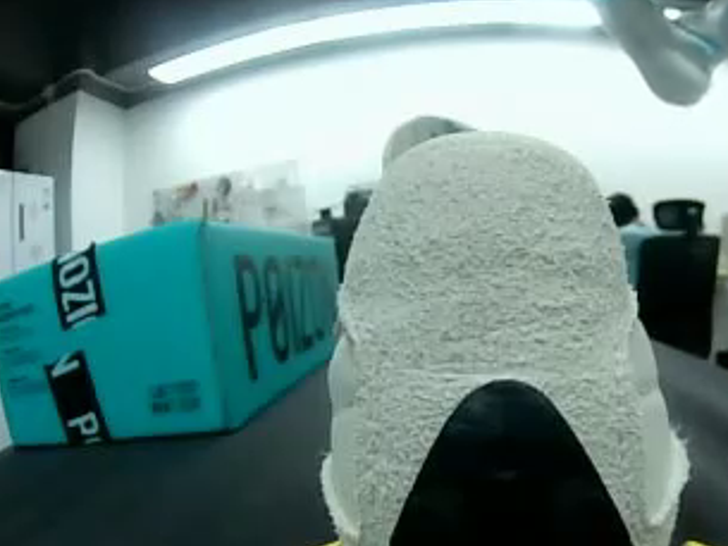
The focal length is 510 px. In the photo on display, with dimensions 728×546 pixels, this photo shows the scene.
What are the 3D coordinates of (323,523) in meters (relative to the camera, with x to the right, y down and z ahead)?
(-0.022, 0.103, 0.196)

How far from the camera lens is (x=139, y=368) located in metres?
0.370

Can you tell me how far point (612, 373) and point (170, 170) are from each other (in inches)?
159.21

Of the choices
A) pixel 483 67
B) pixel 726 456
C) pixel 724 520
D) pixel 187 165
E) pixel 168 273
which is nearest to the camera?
pixel 724 520

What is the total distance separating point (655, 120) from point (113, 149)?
13.160ft

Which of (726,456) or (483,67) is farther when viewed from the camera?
(483,67)

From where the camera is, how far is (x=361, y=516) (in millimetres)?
87

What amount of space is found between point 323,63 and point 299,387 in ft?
11.113

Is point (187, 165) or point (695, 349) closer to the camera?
point (695, 349)

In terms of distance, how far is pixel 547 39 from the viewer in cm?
311.7

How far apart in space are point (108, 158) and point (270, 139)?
53.75 inches

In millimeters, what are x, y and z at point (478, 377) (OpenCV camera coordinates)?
(20, 18, 85)

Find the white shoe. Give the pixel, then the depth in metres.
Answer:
(495, 315), 0.089 metres

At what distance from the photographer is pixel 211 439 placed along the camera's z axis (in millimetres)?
349

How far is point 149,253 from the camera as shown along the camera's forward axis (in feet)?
1.200

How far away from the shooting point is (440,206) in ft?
0.322

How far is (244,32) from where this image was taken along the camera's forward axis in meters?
2.999

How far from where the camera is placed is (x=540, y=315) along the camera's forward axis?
3.43 inches
